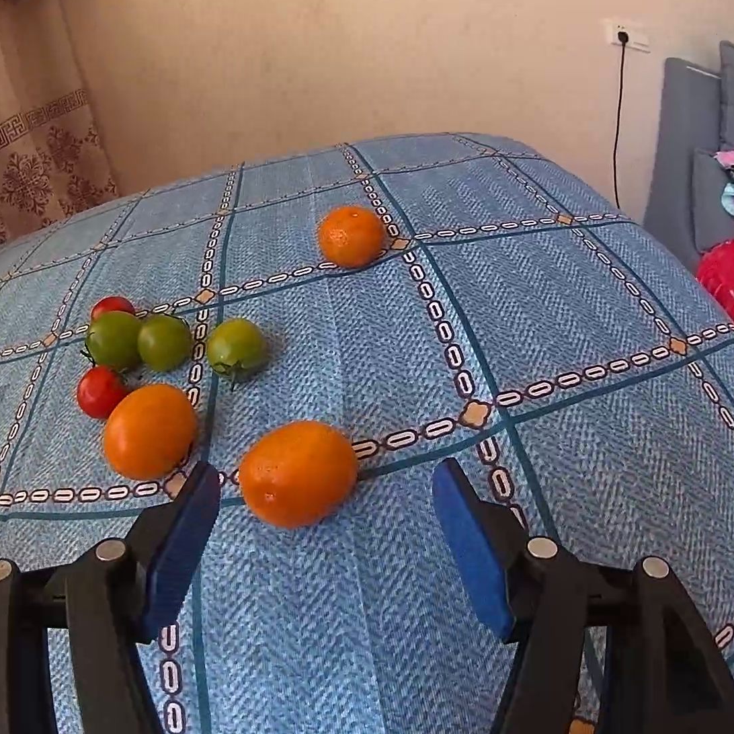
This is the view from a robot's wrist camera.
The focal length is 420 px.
[request] Which lies at a shorter distance from the camera: the orange located at x=298, y=473 or the green tomato located at x=163, y=333?
[reply] orange
[request] How wide does the hand have to open to take the orange located at x=298, y=473 (centimeters)? Round it.
[reply] 4
